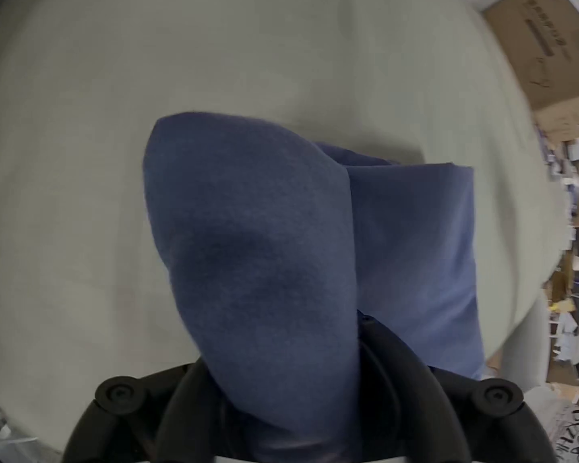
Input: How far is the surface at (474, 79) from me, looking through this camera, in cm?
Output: Roughly 24 centimeters from the viewpoint.
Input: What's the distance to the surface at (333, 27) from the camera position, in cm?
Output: 15 centimeters, roughly.
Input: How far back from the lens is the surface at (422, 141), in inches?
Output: 7 inches, roughly.
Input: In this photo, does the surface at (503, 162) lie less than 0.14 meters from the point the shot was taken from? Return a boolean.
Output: false
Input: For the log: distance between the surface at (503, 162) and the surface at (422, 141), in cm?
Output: Looks like 23 centimeters.
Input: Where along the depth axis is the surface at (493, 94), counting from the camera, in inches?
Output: 11 inches or so.
